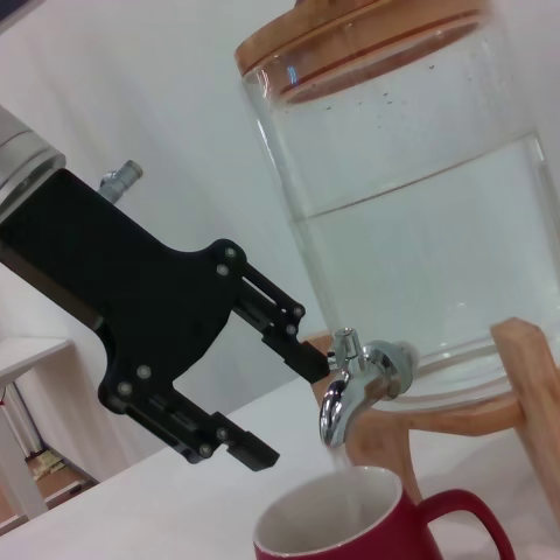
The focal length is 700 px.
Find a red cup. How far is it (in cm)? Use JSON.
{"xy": [355, 513], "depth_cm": 40.8}
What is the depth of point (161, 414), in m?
0.307
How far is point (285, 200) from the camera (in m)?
0.419
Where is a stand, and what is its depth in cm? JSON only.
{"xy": [554, 407], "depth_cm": 35.1}
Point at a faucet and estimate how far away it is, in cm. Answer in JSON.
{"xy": [376, 372], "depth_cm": 39.2}
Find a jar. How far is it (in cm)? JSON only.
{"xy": [399, 133], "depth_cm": 36.8}
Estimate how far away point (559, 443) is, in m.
0.355
